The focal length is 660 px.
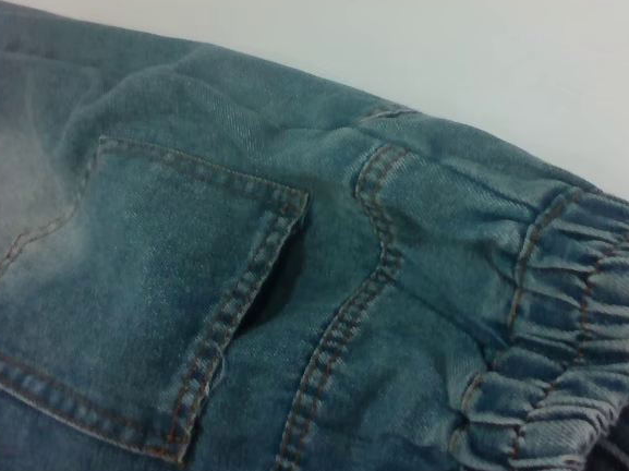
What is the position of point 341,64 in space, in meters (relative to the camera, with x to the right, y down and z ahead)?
(0.013, -0.084, 0.327)

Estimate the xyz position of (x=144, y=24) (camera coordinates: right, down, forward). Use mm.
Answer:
(-97, -120, 381)

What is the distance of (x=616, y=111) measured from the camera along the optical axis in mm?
275

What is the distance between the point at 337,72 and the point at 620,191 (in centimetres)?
14.2

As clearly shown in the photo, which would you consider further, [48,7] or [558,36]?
[48,7]

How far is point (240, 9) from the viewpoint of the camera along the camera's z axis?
0.368 metres

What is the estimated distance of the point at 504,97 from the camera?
292mm

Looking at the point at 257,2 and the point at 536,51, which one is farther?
the point at 257,2

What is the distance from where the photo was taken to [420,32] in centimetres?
32.5

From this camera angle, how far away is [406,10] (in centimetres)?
33.5

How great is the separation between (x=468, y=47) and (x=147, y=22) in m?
0.184

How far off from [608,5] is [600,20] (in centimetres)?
1.0

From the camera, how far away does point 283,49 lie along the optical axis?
343 mm

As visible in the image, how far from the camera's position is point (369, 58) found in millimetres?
324

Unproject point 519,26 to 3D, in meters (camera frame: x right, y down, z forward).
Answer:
(0.096, -0.098, 0.312)

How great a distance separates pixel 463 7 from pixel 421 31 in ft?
0.079

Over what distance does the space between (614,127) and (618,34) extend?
0.173 ft

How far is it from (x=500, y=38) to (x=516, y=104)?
41 millimetres

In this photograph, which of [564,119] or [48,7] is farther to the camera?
[48,7]

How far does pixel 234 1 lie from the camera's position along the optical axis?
1.220 feet

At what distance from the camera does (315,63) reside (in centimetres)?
33.2
